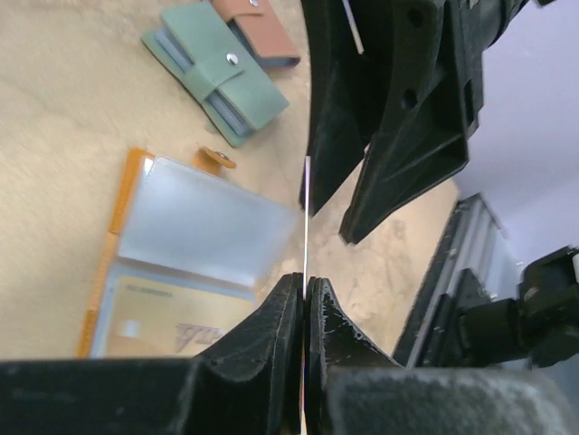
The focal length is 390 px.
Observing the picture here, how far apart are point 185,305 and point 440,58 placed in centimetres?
18.4

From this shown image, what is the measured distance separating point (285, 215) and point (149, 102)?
0.405ft

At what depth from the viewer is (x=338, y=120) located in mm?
214

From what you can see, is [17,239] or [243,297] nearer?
[17,239]

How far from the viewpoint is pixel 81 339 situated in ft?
0.652

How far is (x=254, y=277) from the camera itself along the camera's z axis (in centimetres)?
27.1

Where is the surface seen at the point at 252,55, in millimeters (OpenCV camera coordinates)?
(-31, -139, 341)

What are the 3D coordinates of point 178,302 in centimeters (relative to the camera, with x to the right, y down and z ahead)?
(-6.2, 4.8, 22.7)

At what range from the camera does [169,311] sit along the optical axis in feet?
0.728

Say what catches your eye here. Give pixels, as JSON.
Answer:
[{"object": "held card", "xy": [307, 217]}]

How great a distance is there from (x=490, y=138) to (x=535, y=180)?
0.320ft

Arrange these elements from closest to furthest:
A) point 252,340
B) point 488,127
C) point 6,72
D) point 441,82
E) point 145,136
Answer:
point 252,340, point 441,82, point 6,72, point 145,136, point 488,127

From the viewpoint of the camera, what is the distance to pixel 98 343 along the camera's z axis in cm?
19.4

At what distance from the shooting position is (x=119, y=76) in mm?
272

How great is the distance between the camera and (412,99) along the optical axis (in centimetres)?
16.8

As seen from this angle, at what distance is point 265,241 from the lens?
278 mm

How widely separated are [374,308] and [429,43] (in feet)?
0.847

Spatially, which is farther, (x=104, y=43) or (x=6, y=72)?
(x=104, y=43)
